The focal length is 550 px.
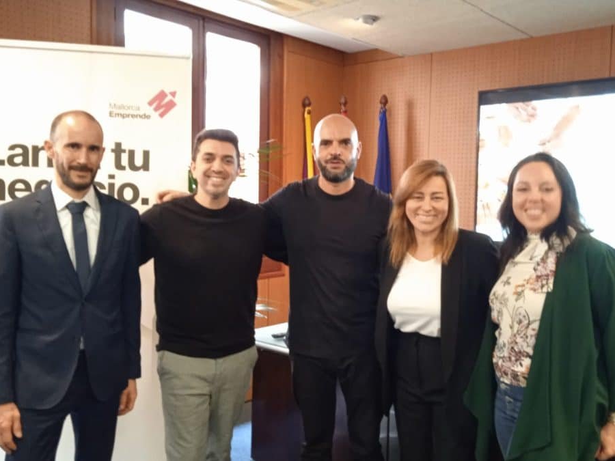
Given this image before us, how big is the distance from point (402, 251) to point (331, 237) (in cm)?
30

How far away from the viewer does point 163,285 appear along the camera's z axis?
205cm

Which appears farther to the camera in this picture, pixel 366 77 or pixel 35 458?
pixel 366 77

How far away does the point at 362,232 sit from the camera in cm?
214

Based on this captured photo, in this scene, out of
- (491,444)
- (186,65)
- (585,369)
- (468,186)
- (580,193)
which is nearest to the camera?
(585,369)

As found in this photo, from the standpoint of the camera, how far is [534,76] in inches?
152

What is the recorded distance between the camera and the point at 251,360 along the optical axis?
213cm

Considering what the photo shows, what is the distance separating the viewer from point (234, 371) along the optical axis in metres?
2.05

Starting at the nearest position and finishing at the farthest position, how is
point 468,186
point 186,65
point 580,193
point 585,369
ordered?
point 585,369 → point 186,65 → point 580,193 → point 468,186

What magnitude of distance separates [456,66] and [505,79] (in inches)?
16.7

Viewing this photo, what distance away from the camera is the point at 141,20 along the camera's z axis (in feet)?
12.1

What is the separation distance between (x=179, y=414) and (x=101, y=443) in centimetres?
28

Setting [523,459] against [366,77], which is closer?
[523,459]

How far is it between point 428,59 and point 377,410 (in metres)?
3.20

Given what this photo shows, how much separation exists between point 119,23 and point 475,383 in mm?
3023

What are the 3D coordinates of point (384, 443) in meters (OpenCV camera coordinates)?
(0.33, 0.91, 2.34)

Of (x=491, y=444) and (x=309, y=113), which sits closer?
(x=491, y=444)

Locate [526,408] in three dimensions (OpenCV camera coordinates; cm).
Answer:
(62, 51, 154)

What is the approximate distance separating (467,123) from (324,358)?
9.10ft

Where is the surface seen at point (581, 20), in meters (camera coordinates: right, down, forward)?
(1.73, -1.32, 3.42)

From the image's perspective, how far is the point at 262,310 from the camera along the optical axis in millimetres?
4172

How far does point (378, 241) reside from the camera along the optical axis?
7.05ft

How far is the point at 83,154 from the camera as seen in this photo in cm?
176
